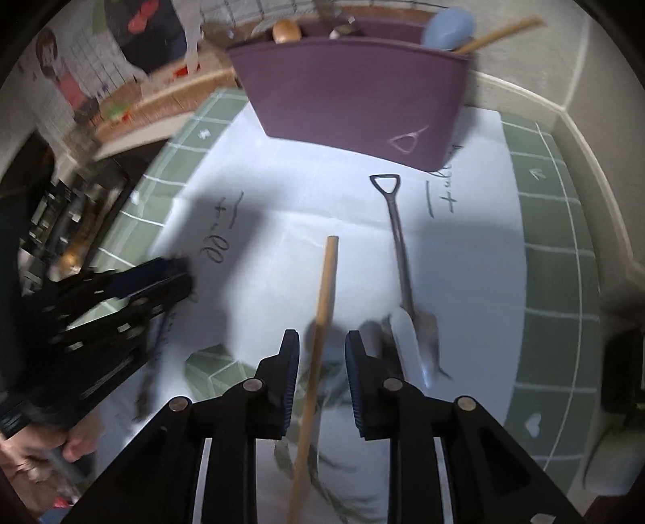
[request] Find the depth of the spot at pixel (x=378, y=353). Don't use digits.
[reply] Thirteen centimetres
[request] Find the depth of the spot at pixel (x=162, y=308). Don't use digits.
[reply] Fourteen centimetres
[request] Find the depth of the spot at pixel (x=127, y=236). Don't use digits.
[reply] Twenty centimetres
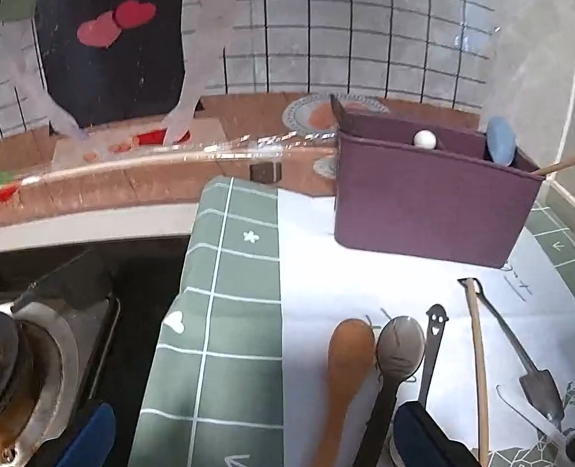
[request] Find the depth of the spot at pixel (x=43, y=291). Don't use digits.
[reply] Nineteen centimetres
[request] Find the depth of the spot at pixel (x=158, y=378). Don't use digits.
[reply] Eighteen centimetres
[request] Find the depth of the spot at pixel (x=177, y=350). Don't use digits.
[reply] Twenty centimetres
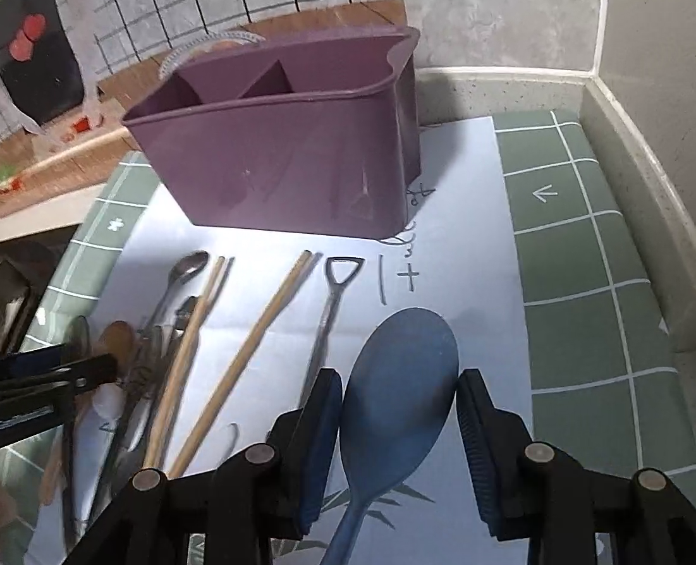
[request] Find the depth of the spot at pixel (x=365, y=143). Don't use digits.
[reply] Eighteen centimetres
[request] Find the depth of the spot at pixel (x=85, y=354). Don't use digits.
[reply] Twenty-three centimetres
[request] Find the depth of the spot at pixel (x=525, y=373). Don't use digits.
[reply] Seventeen centimetres
